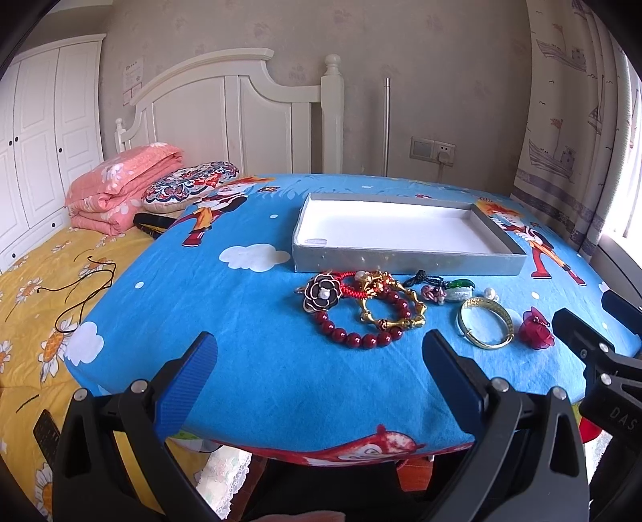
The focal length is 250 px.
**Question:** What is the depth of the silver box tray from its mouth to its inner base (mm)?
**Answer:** 29 mm

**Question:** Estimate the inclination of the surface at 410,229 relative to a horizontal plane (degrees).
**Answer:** 2°

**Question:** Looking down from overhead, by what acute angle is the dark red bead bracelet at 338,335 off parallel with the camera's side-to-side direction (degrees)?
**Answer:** 20°

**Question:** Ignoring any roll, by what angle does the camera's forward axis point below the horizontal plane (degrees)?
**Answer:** 34°

